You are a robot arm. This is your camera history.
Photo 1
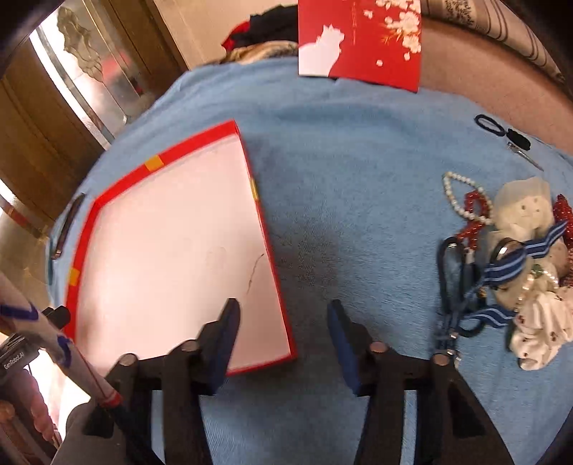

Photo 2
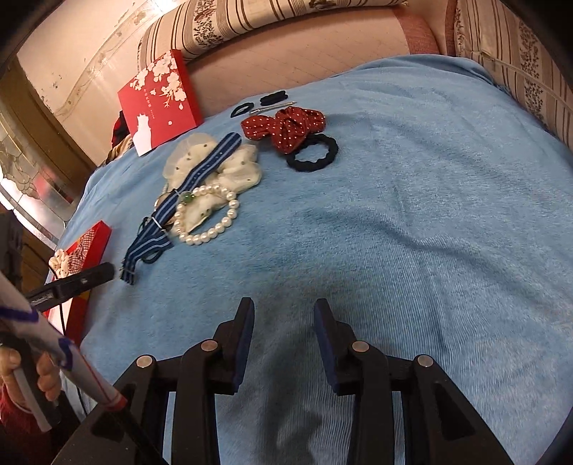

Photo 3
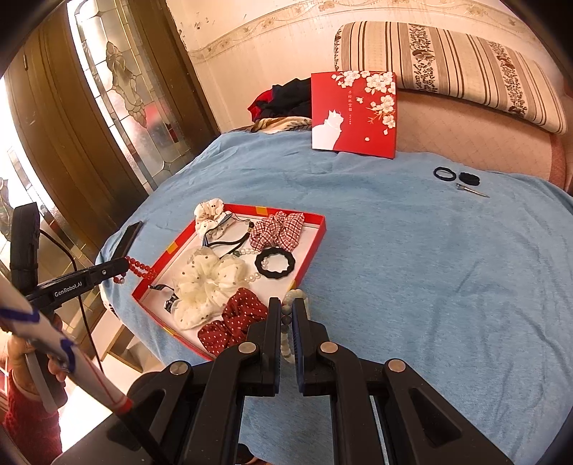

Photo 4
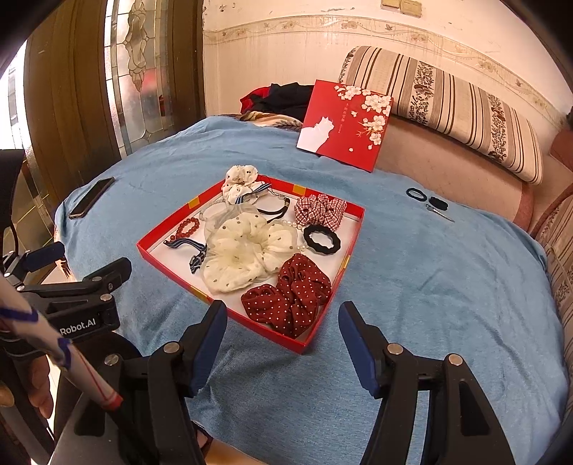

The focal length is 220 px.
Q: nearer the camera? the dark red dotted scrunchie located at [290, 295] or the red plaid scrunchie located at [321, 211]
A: The dark red dotted scrunchie is the nearer one.
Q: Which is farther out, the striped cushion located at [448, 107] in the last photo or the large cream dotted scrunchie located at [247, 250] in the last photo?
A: The striped cushion lies farther out.
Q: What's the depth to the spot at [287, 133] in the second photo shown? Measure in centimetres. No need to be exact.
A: Estimated at 21 centimeters.
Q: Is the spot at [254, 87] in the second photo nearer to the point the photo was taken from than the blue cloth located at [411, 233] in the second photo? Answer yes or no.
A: No
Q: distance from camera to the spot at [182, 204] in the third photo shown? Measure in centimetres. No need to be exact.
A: 55 centimeters.
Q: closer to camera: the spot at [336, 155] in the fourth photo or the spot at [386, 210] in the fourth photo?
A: The spot at [386, 210] in the fourth photo is in front.
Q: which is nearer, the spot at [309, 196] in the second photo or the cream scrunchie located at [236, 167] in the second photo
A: The nearer one is the spot at [309, 196] in the second photo.
